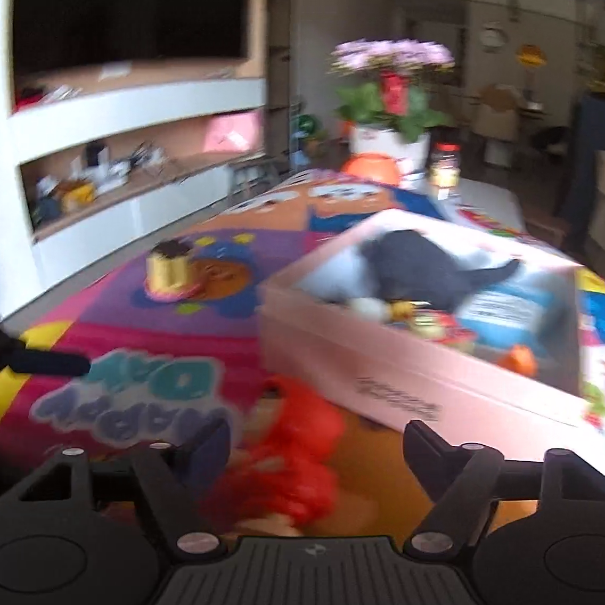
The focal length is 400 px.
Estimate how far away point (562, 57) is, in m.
3.274
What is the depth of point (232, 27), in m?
1.855
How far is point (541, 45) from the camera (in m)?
3.372
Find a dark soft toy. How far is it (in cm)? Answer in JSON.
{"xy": [417, 266], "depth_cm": 28.9}
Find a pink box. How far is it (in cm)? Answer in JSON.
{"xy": [395, 383], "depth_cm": 21.3}
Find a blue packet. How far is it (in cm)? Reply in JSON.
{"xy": [507, 303], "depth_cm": 27.3}
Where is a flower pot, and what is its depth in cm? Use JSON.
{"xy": [387, 138], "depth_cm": 112.1}
